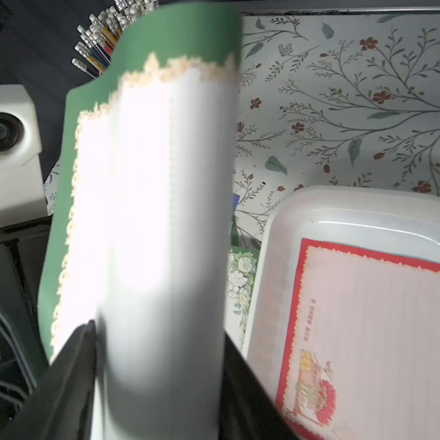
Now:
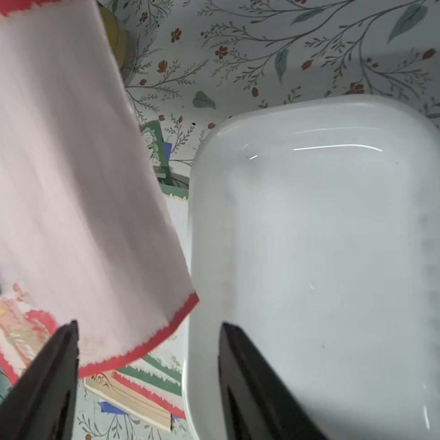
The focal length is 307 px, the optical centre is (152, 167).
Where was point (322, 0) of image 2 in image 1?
[398, 105]
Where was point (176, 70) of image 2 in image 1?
[252, 133]
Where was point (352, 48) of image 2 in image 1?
[423, 151]
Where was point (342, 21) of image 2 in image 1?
[415, 127]
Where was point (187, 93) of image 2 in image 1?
[260, 155]
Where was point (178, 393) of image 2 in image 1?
hidden
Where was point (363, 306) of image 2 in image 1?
[414, 379]
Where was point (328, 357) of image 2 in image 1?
[375, 420]
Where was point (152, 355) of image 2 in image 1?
hidden
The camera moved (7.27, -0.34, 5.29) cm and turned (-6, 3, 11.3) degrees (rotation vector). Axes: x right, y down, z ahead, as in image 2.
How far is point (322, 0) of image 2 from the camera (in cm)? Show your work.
In image 1: (398, 105)
Lens distortion: small, but non-square pixels can throw off triangulation
Depth by eye ~ 28.5 cm
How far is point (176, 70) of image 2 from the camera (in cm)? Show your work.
In image 1: (252, 133)
Lens distortion: small, but non-square pixels can throw off triangulation
Depth by eye ~ 37.5 cm
